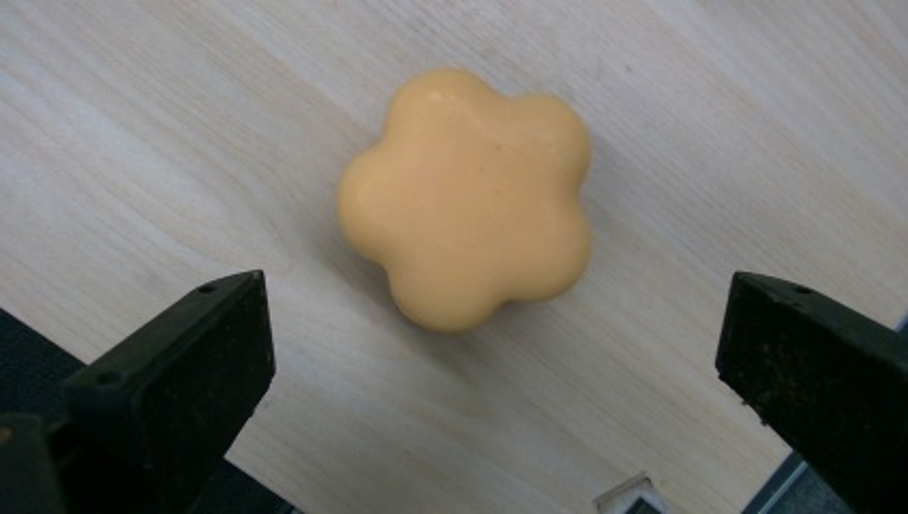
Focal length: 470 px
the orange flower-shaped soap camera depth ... 10.6 cm
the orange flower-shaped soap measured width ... 5.6 cm
